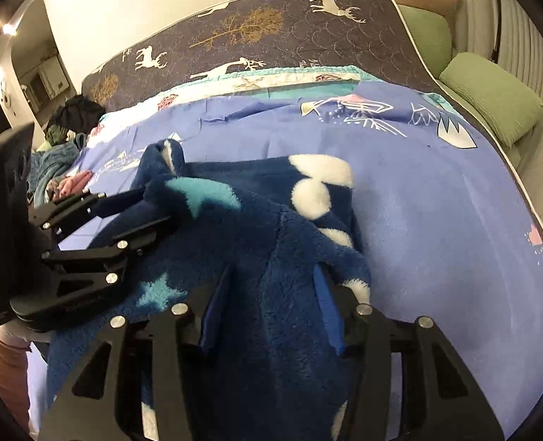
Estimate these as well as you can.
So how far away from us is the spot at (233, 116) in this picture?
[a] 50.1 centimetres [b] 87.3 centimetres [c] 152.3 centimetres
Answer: [a]
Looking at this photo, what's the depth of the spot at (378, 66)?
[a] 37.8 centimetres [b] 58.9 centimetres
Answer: [b]
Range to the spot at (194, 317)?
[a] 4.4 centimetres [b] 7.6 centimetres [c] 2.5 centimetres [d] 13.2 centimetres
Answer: [b]
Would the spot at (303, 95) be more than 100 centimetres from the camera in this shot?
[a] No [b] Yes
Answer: [a]
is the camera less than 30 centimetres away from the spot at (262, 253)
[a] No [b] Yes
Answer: [b]
